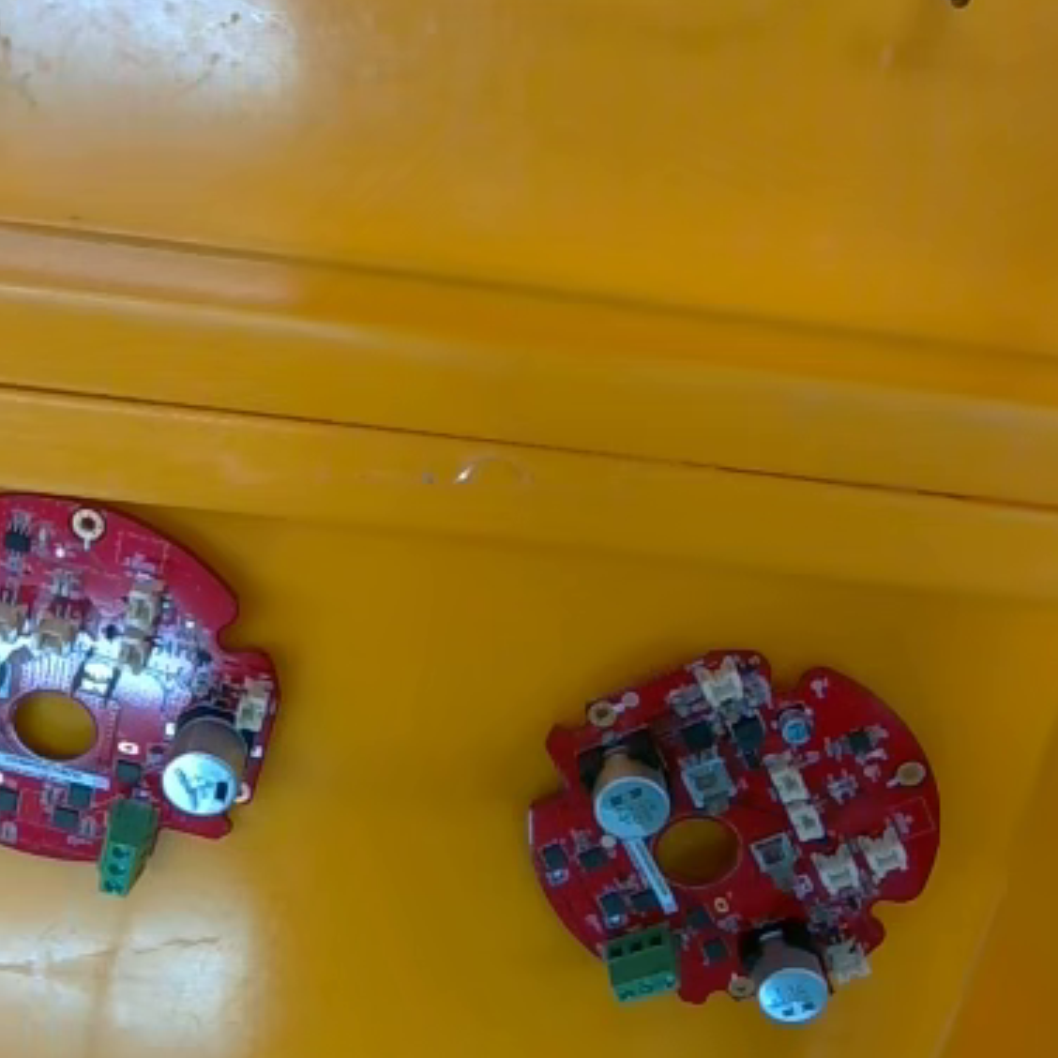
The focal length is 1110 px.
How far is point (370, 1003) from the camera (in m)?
0.28
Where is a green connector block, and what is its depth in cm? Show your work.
Pixel: (654, 960)
Edges: (608, 974), (675, 955)
Span in pixels = sqrt((675 - 608)^2 + (974 - 955)^2) = 70 px
Physical span: about 1.7 cm
Depth = focal length * physical span / span in pixels = 1110 * 1.7 / 70 = 27.0 cm
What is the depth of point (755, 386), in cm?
16.5
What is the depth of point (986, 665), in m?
0.25
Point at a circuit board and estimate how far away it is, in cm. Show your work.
Pixel: (817, 806)
Edges: (530, 849), (938, 800)
Span in pixels = sqrt((938 - 530)^2 + (849 - 800)^2) = 411 px
Physical span: about 9.2 cm
Depth = focal length * physical span / span in pixels = 1110 * 9.2 / 411 = 24.8 cm
